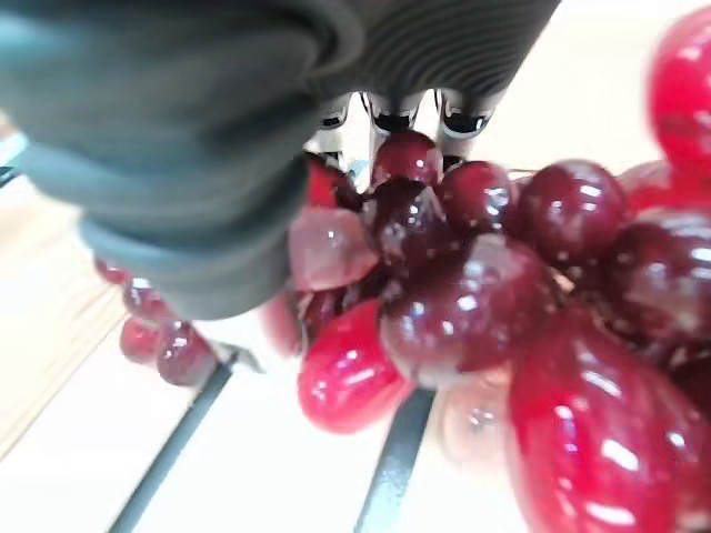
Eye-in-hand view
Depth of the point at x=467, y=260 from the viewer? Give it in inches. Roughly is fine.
3 inches
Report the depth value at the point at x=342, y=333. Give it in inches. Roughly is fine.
4 inches
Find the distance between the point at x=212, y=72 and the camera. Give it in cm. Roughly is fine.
4 centimeters
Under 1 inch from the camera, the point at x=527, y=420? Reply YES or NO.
NO
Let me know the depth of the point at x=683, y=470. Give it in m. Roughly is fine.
0.06 meters
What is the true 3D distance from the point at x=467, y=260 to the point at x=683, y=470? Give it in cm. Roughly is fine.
5 centimeters
